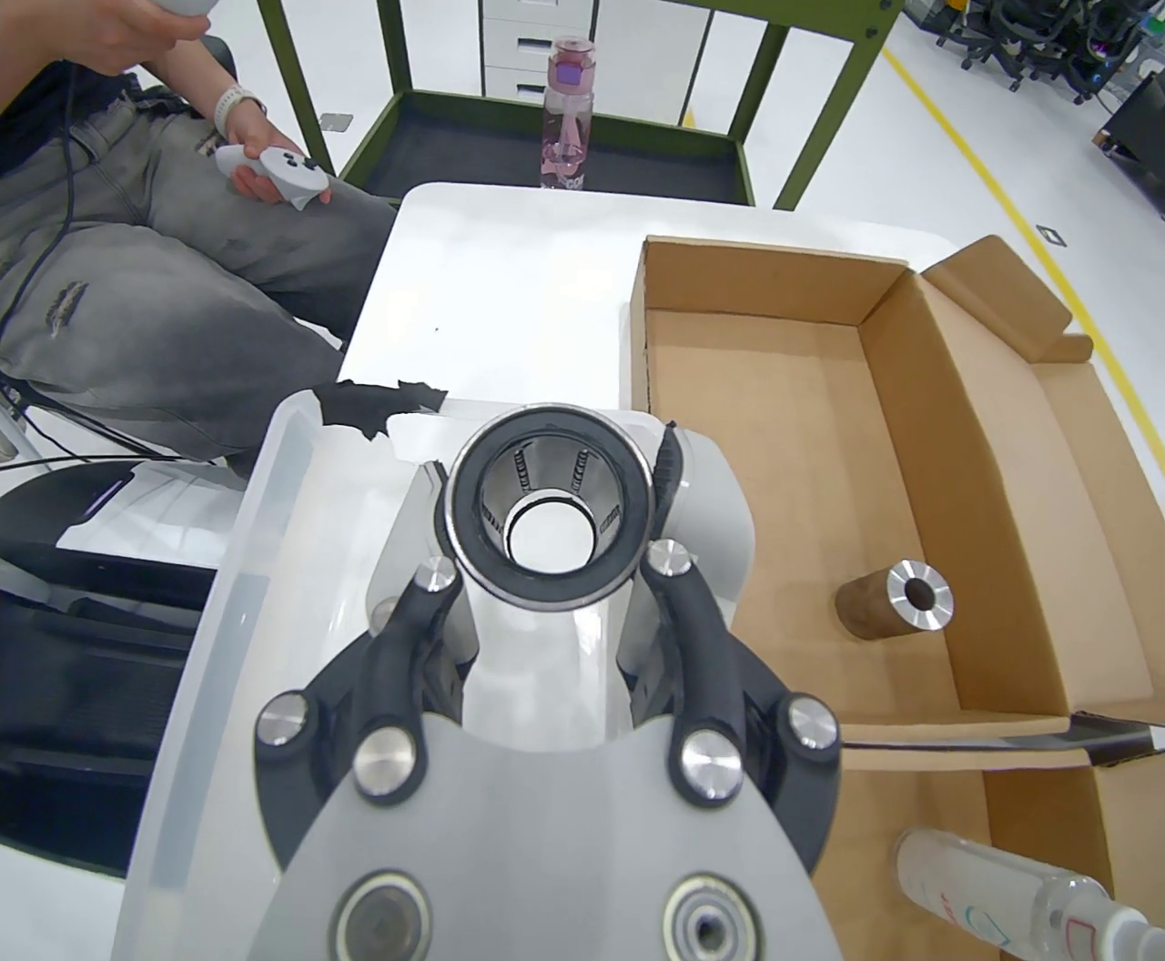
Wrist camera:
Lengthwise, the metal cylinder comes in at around 61 mm.
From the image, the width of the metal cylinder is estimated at 38 mm.
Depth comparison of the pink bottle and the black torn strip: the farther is the pink bottle.
